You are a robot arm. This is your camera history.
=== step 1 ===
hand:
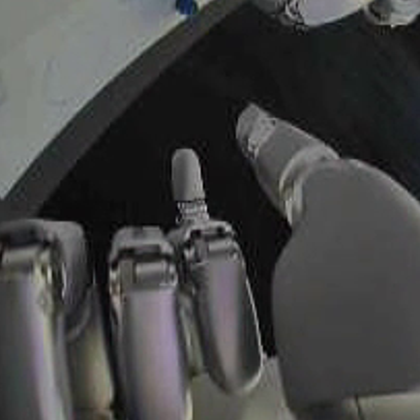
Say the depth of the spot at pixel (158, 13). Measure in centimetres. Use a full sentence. The estimated depth of the spot at pixel (158, 13) from the camera is 25.9 centimeters.
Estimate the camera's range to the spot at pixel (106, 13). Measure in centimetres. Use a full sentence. The range from the camera to the spot at pixel (106, 13) is 18.5 centimeters.
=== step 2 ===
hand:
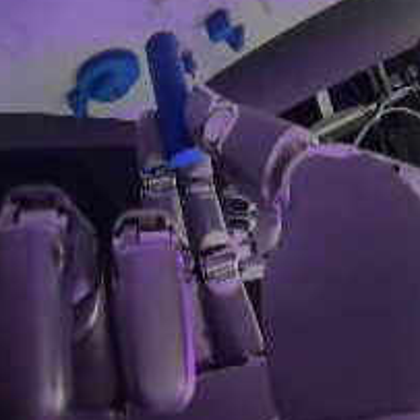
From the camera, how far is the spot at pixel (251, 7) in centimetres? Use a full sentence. Relative to the camera, the spot at pixel (251, 7) sits at a depth of 24.2 centimeters.
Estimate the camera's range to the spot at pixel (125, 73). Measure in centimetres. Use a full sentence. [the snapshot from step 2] From where the picture was taken, the spot at pixel (125, 73) is about 25.3 centimeters away.
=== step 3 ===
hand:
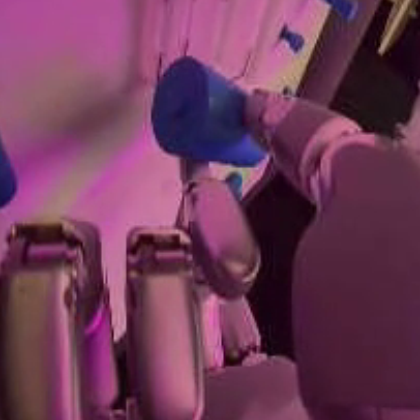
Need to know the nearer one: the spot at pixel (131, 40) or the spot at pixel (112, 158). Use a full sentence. Between the spot at pixel (131, 40) and the spot at pixel (112, 158), the lens is nearest to the spot at pixel (131, 40).
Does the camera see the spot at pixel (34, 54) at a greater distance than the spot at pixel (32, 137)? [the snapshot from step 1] no
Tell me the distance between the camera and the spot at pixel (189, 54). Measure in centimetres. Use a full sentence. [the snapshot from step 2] The camera sees the spot at pixel (189, 54) at a depth of 27.0 centimeters.
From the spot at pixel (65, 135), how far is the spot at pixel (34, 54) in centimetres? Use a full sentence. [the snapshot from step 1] Taking depth into account, the spot at pixel (65, 135) and the spot at pixel (34, 54) are 13.7 centimeters apart.
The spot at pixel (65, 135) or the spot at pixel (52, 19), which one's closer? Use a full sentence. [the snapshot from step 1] Between the spot at pixel (52, 19) and the spot at pixel (65, 135), the one closer to the camera is the spot at pixel (52, 19).
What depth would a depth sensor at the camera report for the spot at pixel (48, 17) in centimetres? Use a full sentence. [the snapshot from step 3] The camera depth at the spot at pixel (48, 17) is 8.6 centimeters.
